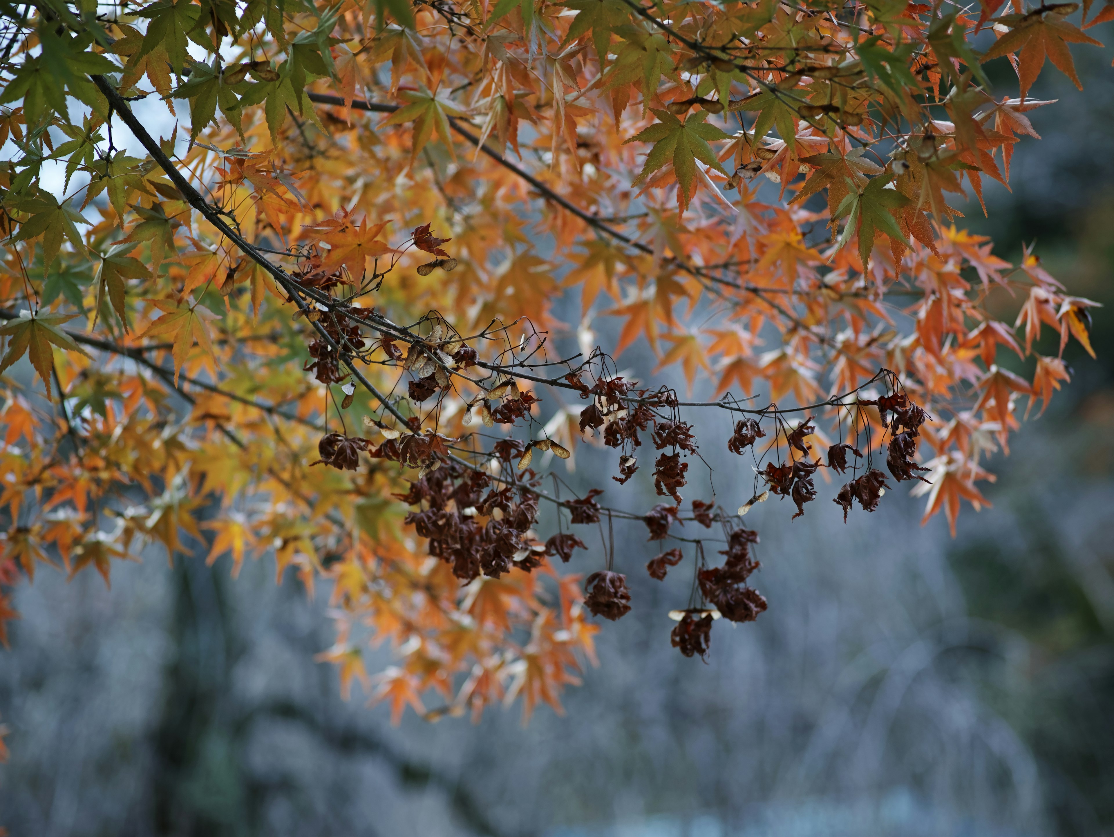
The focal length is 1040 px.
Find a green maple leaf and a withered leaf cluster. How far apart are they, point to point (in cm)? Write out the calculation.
Green maple leaf: pixel (678, 147), depth: about 51.0 cm
Withered leaf cluster: pixel (469, 525), depth: about 51.0 cm
Difference across the image: about 21.1 cm
Depth difference = 51.0 - 51.0 = 0.0 cm
Distance = sqrt(difference across the image^2 + depth difference^2) = sqrt(21.1^2 + 0.0^2) = 21.1 cm
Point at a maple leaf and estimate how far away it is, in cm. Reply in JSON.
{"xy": [1041, 42], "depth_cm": 49.5}
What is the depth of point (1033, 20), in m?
0.489
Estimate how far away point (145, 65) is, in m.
0.528
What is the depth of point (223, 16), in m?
0.492
